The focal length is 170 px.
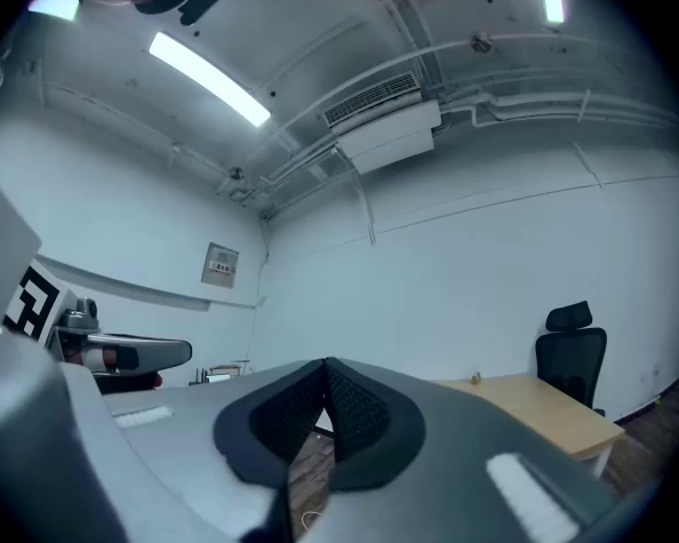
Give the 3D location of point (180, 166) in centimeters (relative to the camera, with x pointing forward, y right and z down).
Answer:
(162.7, -219.0, -150.2)

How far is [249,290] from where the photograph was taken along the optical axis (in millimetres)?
2416

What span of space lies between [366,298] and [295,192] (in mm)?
2086

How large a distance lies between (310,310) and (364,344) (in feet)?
2.493

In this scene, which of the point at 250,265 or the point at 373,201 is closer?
the point at 373,201

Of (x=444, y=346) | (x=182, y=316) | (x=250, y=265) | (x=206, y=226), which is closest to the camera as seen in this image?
(x=444, y=346)

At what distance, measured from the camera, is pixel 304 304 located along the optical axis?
2.067m

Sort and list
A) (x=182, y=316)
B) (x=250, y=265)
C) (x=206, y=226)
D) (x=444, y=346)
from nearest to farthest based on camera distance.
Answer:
(x=444, y=346) < (x=182, y=316) < (x=206, y=226) < (x=250, y=265)

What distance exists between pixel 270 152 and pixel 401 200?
1.775m

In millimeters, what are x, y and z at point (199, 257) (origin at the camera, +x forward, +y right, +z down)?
(1851, -1814, -188)

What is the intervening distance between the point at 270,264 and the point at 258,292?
0.477 metres

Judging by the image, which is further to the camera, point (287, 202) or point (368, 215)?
point (287, 202)

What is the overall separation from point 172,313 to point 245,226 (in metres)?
1.667

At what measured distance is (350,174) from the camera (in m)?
2.247

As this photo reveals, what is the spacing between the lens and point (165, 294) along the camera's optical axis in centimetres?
145.2

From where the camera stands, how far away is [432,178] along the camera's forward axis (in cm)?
166.1

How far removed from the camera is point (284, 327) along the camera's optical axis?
2125mm

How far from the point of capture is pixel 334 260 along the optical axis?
2.028 m

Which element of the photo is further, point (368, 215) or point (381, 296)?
point (368, 215)

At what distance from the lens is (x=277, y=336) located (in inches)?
84.44

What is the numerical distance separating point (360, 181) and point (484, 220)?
1414mm

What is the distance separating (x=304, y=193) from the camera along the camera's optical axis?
2.411 meters

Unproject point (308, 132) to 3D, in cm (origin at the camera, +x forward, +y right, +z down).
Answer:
(176.8, -35.5, -171.0)
